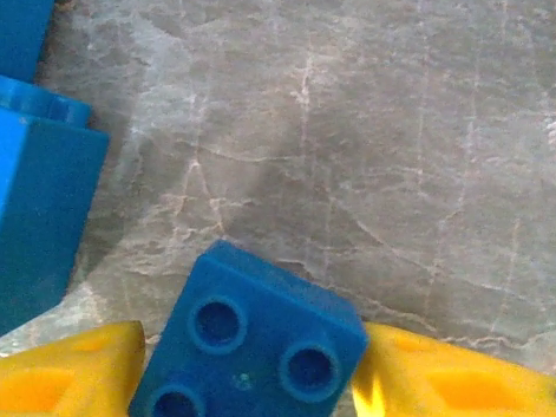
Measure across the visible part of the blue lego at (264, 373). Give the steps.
True span ≈ 3.0 cm
Edges: (165, 326), (334, 407)
Span in pixels = sqrt((334 - 165)^2 + (407 - 326)^2) = 187 px
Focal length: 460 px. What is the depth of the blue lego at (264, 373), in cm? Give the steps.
Depth = focal length * true span / span in pixels = 460 * 3.0 / 187 = 7.4 cm
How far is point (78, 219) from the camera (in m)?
0.094
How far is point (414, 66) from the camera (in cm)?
9.3
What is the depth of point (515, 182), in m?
0.091
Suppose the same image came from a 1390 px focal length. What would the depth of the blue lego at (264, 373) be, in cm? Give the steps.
Depth = focal length * true span / span in pixels = 1390 * 3.0 / 187 = 22.3 cm
